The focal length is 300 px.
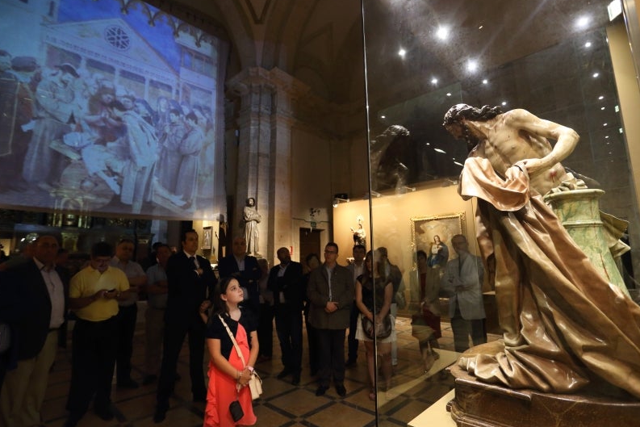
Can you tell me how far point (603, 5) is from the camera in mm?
1974

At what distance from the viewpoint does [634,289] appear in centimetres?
173

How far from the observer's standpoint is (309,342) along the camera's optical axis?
395 cm

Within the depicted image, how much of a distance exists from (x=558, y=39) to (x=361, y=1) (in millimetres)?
1663

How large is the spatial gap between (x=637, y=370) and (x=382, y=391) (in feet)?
4.79

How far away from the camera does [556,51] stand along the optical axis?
247 cm

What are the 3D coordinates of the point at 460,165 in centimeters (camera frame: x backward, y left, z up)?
(-300, -140, 48)

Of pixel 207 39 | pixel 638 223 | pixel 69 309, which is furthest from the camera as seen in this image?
pixel 207 39

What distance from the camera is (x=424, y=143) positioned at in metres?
3.00

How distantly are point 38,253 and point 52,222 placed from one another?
1139 centimetres

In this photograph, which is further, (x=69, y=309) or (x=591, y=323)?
(x=69, y=309)

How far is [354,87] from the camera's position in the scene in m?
10.8

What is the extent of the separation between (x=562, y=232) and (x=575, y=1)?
200cm

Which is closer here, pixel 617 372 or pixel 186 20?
pixel 617 372

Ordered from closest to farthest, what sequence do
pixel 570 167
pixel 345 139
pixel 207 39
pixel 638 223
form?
pixel 638 223 < pixel 570 167 < pixel 207 39 < pixel 345 139

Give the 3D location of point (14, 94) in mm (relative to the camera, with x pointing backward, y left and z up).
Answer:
(-5228, 5194, 2032)

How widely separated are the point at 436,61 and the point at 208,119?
6.48 m

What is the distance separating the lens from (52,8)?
5.75 m

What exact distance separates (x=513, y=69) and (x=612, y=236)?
1703mm

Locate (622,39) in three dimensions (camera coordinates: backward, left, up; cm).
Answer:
(-160, -165, 95)

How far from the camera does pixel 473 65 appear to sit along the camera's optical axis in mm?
2855

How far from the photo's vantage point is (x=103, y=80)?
6.24 metres
